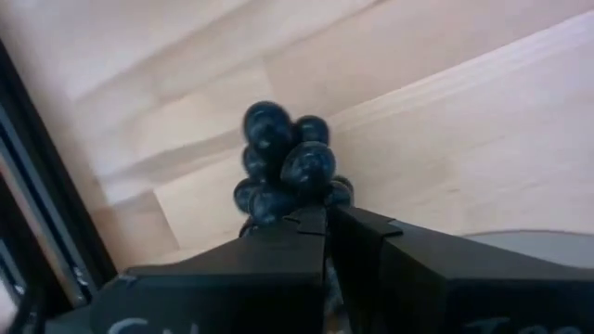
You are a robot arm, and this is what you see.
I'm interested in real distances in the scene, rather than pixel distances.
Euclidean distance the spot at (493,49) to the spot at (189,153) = 187 mm
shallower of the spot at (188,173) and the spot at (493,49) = the spot at (493,49)
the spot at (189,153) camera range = 196 mm
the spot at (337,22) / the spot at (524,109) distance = 113 mm
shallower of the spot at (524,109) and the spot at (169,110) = the spot at (524,109)
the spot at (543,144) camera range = 165 mm
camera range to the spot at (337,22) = 168 mm
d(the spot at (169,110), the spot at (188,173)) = 42 mm
